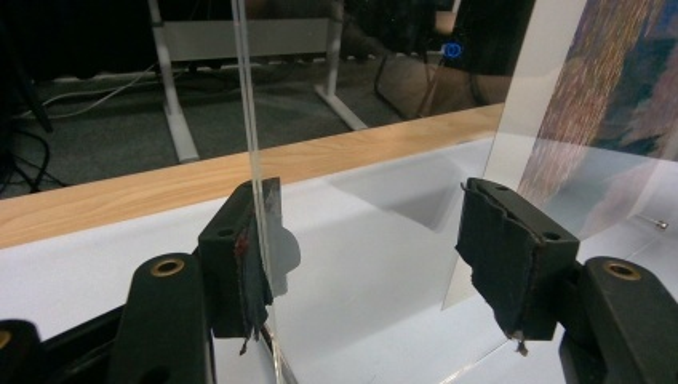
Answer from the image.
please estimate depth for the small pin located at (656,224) 11.8 in.
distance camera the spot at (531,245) 2.9 in.
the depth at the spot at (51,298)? 7.3 in.
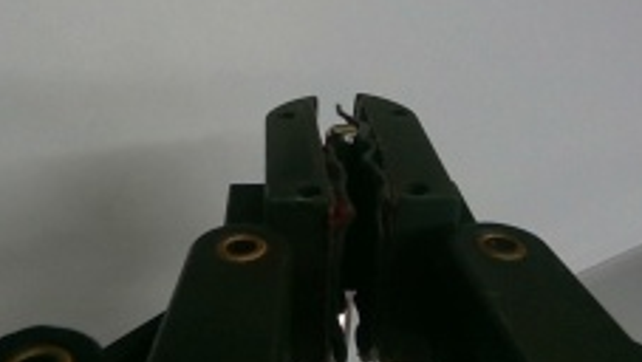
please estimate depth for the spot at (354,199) 3.5 in.
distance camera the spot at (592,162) 8.8 in.
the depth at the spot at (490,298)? 2.6 in.
